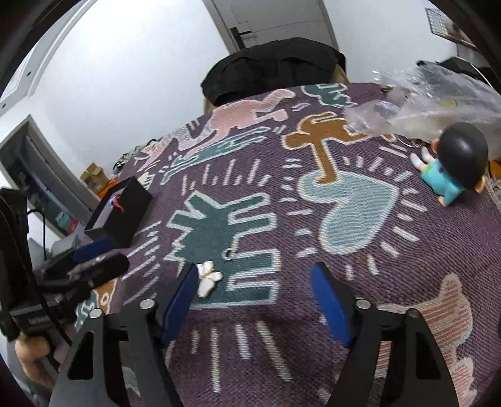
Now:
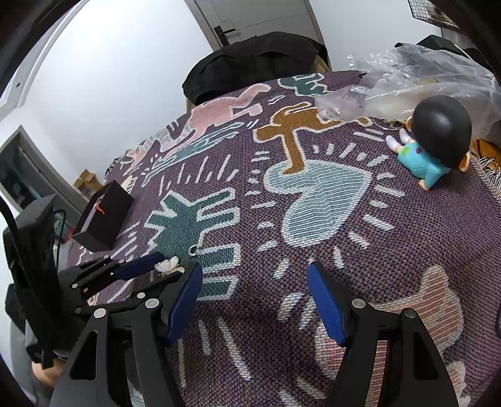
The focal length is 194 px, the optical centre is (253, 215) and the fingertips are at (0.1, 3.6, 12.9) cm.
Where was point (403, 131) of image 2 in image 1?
[425, 150]
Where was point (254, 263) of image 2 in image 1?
[294, 268]
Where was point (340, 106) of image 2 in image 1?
[369, 121]
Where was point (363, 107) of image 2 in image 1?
[390, 124]
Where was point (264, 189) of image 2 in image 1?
[299, 196]
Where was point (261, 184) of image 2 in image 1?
[296, 191]
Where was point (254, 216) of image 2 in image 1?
[291, 223]
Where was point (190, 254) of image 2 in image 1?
[224, 258]
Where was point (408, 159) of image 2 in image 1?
[430, 177]
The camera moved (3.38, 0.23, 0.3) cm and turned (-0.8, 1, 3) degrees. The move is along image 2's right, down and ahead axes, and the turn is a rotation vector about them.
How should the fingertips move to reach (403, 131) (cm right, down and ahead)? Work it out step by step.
In image 1: (425, 150)
Lens distortion: too large to triangulate
Depth ≈ 15.6 cm
Right of the camera ≈ 17.2 cm
Down from the camera ≈ -9.6 cm
From the fingertips = (right, down, depth) - fingertips = (17.2, -9.6, 15.6) - (0.1, 3.6, 12.9) = (17.1, -13.2, 2.7) cm
Would closing now pinch that exact spot? no
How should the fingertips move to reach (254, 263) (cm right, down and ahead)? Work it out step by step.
In image 1: (294, 268)
Lens distortion: small
With the camera's turn undone = (294, 268) rotated by (0.8, -1, -3) degrees = (293, 263)
Shift in x = 293 - 254 = 39 px
Pixels from centre = 293 - 253 = 40 px
Depth = (focal length · move right - pixels from centre · move ahead) / shift = (194 · 3.38 - 40 · 0.3) / 39 = (655.72 - 12) / 39 = 643.72 / 39 = 16.5 cm
Right of the camera = (x - centre x) · depth / focal length = (254 - 253) · 16.5 / 194 = 0.1 cm
Down from the camera = (y - centre y) · depth / focal length = (263 - 215) · 16.5 / 194 = 4.1 cm
From the fingertips = (right, down, depth) - fingertips = (0.1, 4.1, 16.5) - (0.1, 3.6, 12.9) = (0.0, 0.5, 3.6) cm
Would closing now pinch that exact spot? no
